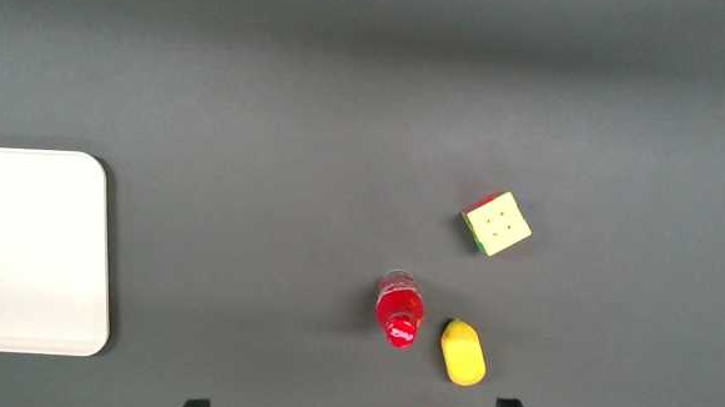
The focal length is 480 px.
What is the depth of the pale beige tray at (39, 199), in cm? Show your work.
Physical size ≈ 26.1 cm
Edge pixels: (41, 151), (41, 352)
Apparent size = 352 − 151 = 201 px
Distance from the camera = focal length × physical size / apparent size = 480 × 26.1 / 201 = 62.3 cm
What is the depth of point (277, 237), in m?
0.612
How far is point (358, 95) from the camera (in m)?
0.592
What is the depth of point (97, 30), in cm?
58.5
